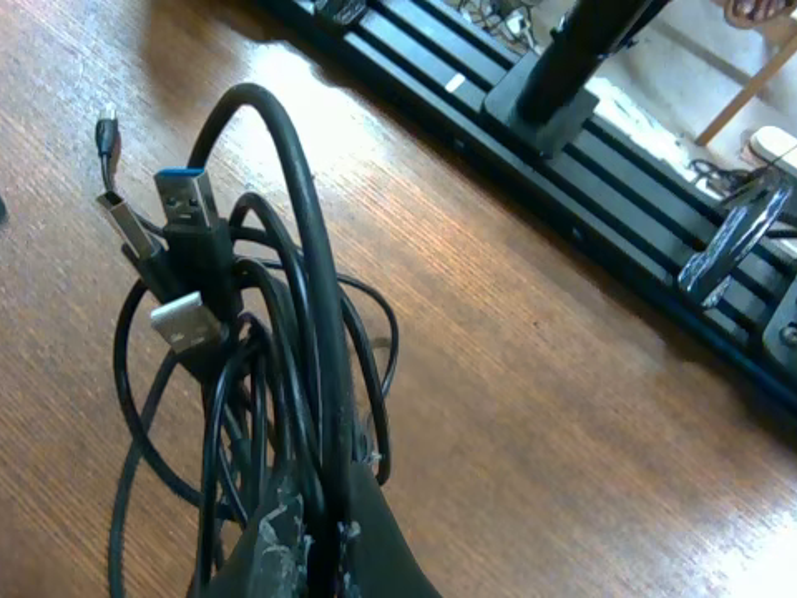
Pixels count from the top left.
Find the depth of the small connector at (188, 326).
A: 6.4 centimeters
B: 13.1 centimeters
C: 3.2 centimeters
B
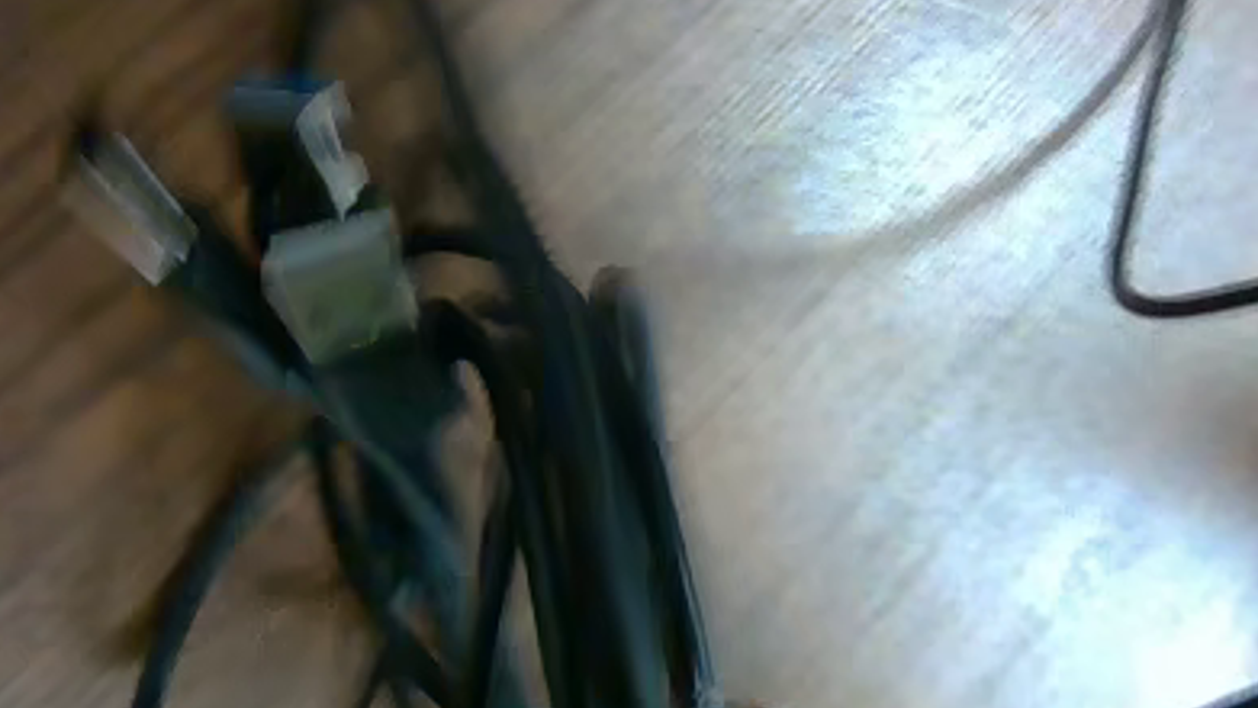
Find the depth of the small connector at (114, 194).
A: 49.6 centimeters
B: 13.3 centimeters
C: 20.6 centimeters
D: 32.0 centimeters
B
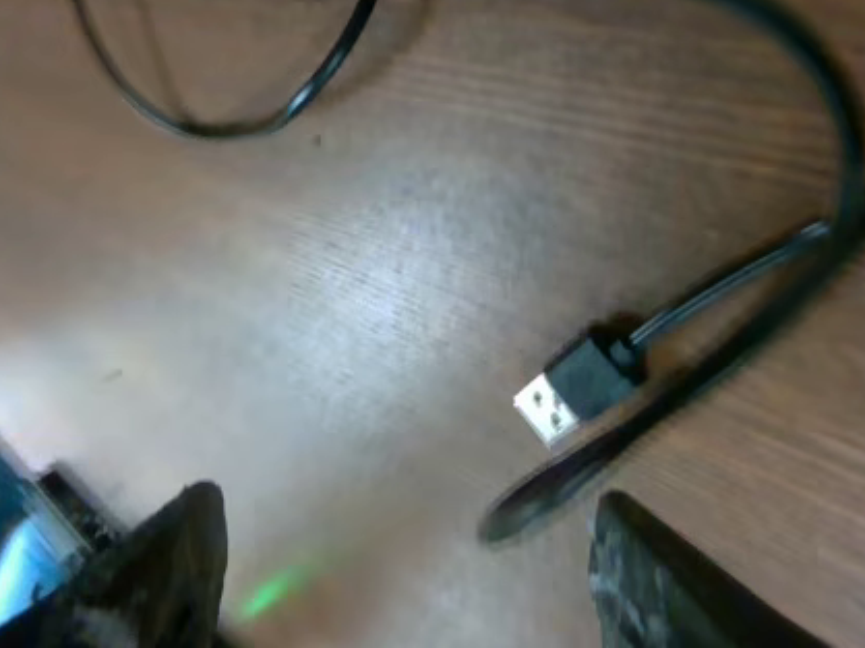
Find the depth of the small connector at (592, 377).
A: 4.7 centimeters
B: 7.8 centimeters
C: 2.8 centimeters
D: 13.0 centimeters
D
